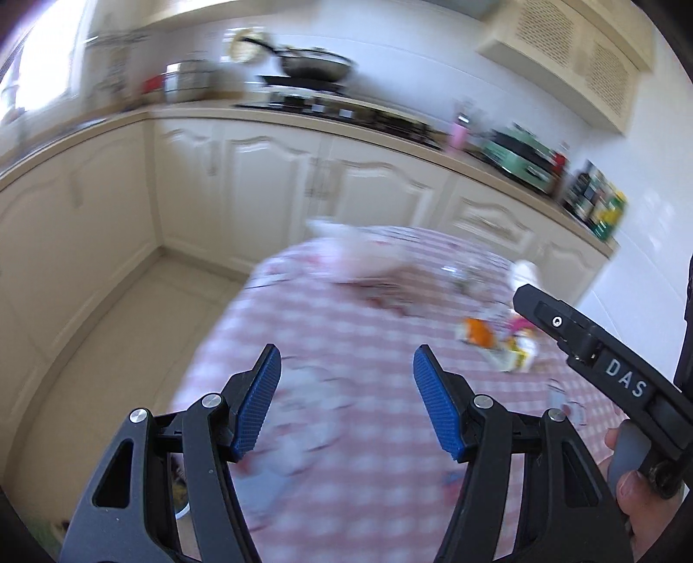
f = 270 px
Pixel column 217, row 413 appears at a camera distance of 0.069 metres.
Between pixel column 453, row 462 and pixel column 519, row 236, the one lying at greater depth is pixel column 519, row 236.
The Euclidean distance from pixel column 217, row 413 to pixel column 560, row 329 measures 0.158 metres.
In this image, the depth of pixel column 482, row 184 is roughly 0.722 metres.
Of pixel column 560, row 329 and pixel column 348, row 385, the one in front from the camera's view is pixel column 560, row 329.
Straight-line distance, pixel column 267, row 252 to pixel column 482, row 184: 0.841 metres.
